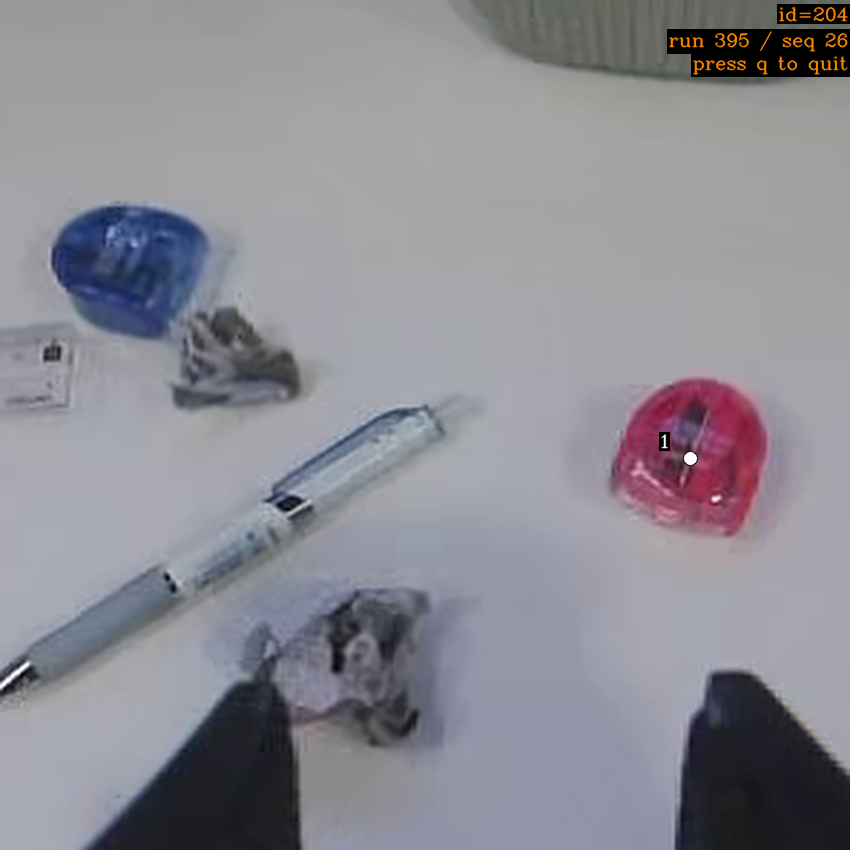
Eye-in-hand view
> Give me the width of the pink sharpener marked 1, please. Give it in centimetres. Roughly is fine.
4 cm
